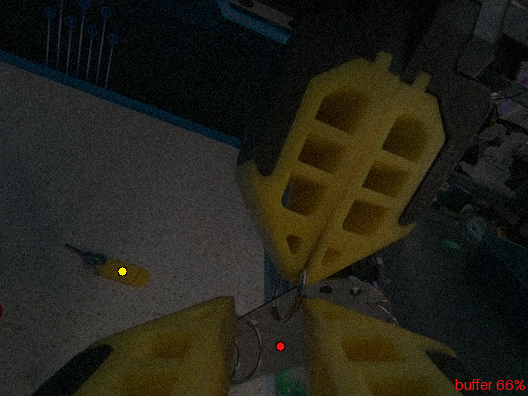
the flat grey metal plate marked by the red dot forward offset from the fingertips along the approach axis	0.7 cm
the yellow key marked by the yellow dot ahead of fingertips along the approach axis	16.3 cm
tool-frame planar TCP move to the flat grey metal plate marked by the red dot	right by 0.4 cm, then down by 2.2 cm
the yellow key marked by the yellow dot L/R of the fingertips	left
